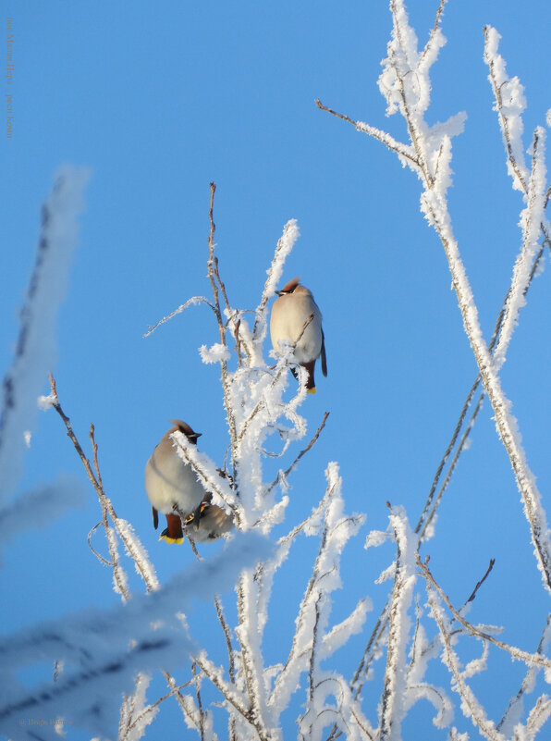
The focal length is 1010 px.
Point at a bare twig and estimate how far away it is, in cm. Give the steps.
Pixel: (298, 457)
Edge pixels: (265, 494), (328, 412)
Span in the image = sqrt((328 - 265)^2 + (494 - 412)^2) = 103 px
Real span: about 14.5 cm
Depth = focal length * real span / span in the image = 1010 * 14.5 / 103 = 142.2 cm
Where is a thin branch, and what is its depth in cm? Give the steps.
Pixel: (374, 134)
Edge pixels: (315, 100), (419, 164)
Span in the image = sqrt((419 - 315)^2 + (164 - 100)^2) = 122 px
Real span: about 15.7 cm
Depth = focal length * real span / span in the image = 1010 * 15.7 / 122 = 130.0 cm
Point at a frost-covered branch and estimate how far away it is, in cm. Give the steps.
Pixel: (109, 510)
Edge pixels: (50, 375), (148, 589)
Span in the image = sqrt((148 - 50)^2 + (589 - 375)^2) = 235 px
Real span: about 32.6 cm
Depth = focal length * real span / span in the image = 1010 * 32.6 / 235 = 140.1 cm
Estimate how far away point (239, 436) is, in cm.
135.7
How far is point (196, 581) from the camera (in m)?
0.749
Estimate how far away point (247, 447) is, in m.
1.345
